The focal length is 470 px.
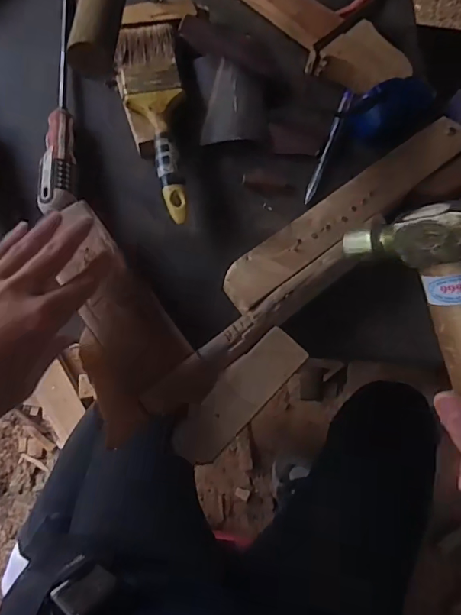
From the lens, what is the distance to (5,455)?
1201 mm

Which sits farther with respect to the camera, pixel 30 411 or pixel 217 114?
pixel 30 411

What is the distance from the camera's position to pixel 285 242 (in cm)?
39.4

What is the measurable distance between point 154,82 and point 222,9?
0.17 meters

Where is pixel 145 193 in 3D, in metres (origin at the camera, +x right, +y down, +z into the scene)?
(-0.082, -0.110, 0.442)

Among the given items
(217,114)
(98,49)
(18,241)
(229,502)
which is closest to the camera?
(98,49)

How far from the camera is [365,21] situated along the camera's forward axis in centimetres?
50.1

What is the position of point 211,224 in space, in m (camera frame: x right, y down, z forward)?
(-0.019, -0.080, 0.446)

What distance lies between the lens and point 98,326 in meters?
0.37

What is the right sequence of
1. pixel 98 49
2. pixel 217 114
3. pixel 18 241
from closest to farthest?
pixel 98 49
pixel 18 241
pixel 217 114

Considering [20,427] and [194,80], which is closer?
[194,80]

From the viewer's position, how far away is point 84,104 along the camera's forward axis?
1.538 feet

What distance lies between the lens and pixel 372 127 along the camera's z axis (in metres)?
0.44

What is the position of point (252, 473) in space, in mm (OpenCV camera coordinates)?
(50, 401, 1175)

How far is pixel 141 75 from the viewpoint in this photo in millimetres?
444

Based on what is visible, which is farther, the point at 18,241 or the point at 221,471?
the point at 221,471

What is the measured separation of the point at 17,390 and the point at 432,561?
121.5 centimetres

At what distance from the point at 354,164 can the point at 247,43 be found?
18.4 centimetres

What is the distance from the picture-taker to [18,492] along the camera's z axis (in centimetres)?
118.5

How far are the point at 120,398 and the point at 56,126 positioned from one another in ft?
0.87

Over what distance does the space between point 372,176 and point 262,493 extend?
94.8cm

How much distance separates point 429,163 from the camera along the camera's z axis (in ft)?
1.43

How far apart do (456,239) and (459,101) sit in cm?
33.0
